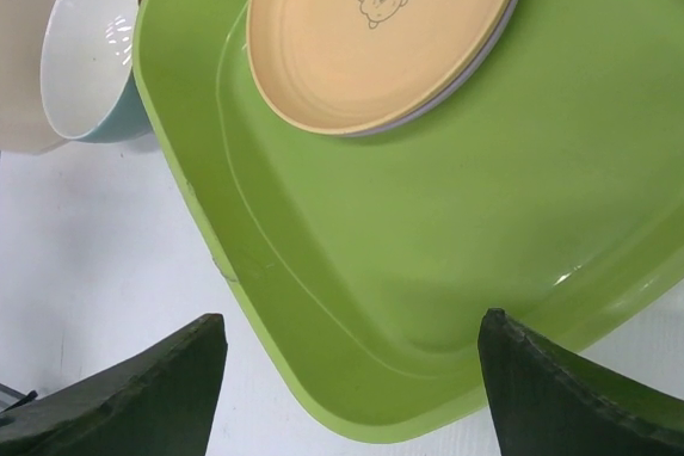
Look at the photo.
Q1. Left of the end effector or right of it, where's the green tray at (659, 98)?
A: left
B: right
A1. B

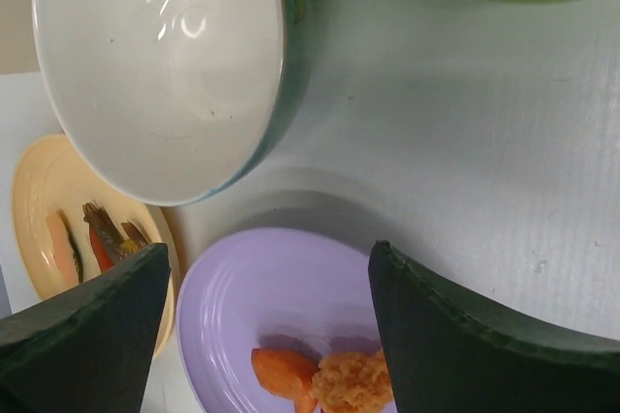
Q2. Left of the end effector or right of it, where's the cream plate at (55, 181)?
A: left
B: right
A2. A

